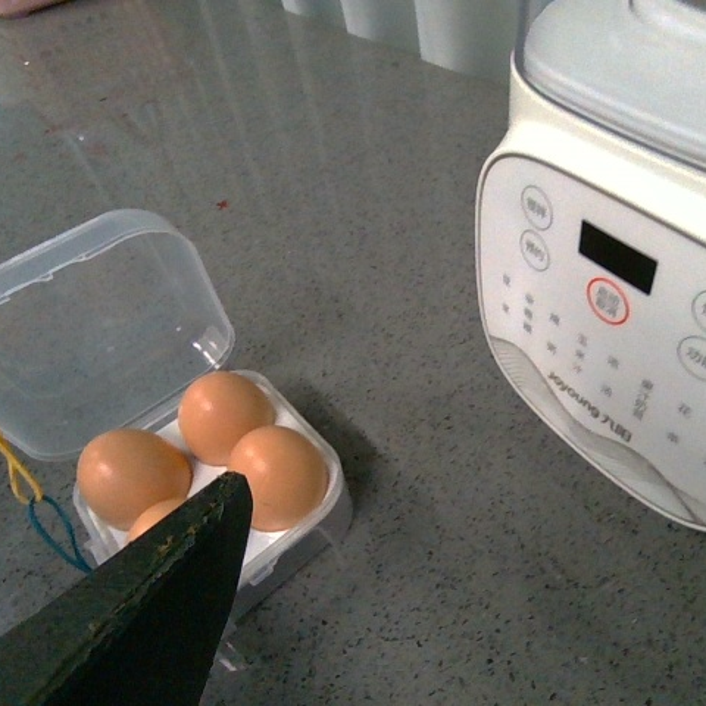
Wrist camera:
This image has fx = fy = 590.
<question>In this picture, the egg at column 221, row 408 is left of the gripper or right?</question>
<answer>Left.</answer>
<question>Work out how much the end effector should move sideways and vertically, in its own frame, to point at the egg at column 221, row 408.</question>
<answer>10.2 centimetres left, 8.0 centimetres down.</answer>
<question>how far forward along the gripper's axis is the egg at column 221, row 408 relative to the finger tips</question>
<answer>13.9 centimetres.</answer>
